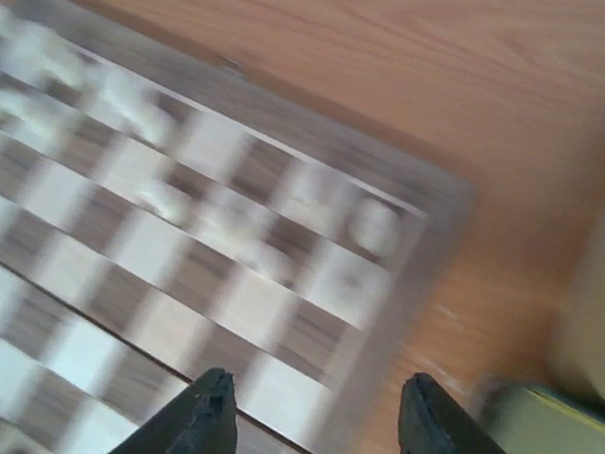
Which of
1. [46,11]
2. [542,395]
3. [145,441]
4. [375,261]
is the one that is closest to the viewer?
[145,441]

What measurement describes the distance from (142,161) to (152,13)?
11.4cm

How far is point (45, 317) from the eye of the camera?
0.23 metres

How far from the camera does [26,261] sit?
23.6 cm

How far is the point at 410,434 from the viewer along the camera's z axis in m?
0.09

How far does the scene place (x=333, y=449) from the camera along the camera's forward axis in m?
0.20

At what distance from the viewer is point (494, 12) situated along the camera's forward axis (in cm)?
26.7

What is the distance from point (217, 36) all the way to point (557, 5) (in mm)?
201

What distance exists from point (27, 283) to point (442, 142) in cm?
22.7

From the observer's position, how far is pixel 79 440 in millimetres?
213

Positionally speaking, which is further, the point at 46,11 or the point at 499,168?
the point at 46,11

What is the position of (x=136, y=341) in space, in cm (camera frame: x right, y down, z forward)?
(-7.8, 5.4, 22.0)

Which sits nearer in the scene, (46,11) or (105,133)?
(105,133)

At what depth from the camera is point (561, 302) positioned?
0.740 feet

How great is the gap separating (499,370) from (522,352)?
0.01 metres

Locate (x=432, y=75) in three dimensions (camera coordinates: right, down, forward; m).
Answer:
(0.074, -0.086, 0.263)

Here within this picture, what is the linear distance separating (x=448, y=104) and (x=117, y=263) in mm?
195

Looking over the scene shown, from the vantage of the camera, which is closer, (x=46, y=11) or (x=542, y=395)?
(x=542, y=395)

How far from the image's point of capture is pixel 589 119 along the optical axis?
0.806 feet

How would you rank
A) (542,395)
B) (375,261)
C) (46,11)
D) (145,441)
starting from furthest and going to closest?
(46,11) > (375,261) > (542,395) > (145,441)

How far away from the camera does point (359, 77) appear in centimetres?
26.7

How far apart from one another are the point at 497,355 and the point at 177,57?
22.9 centimetres

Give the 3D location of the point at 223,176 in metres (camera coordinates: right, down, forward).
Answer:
(-0.040, -0.026, 0.236)
